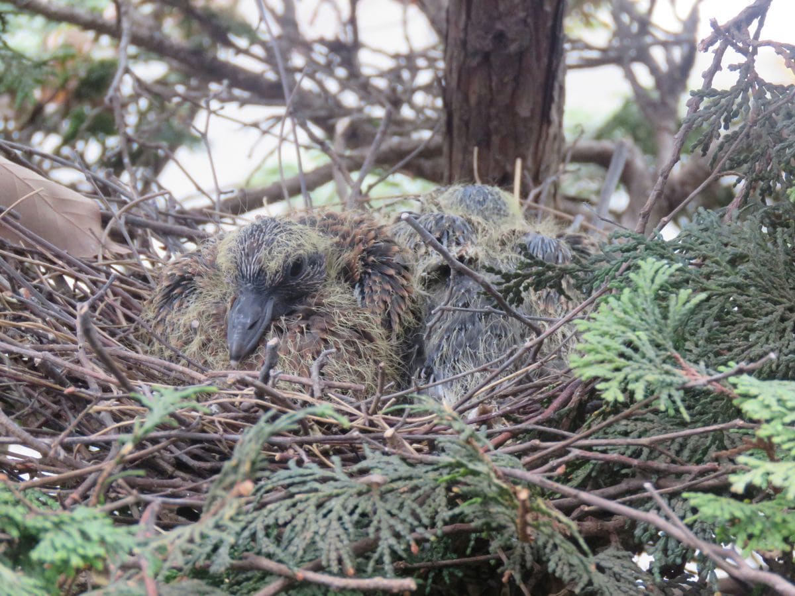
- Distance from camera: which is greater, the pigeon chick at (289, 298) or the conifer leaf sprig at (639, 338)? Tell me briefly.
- Farther: the pigeon chick
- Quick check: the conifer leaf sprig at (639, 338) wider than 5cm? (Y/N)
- N.
